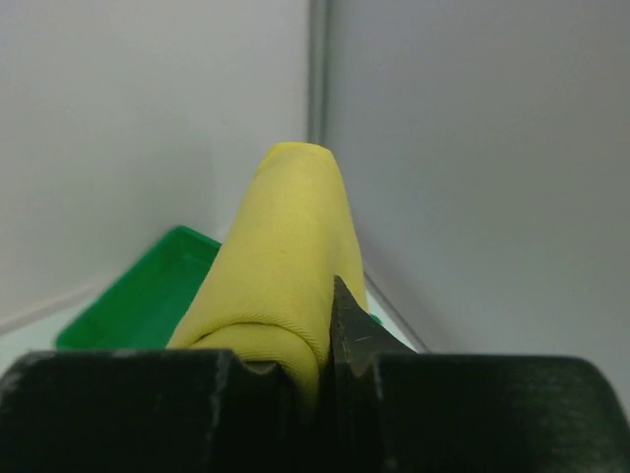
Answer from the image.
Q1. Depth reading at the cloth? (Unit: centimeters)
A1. roughly 10.5cm

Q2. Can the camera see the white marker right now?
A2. no

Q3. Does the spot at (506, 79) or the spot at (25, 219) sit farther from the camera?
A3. the spot at (25, 219)

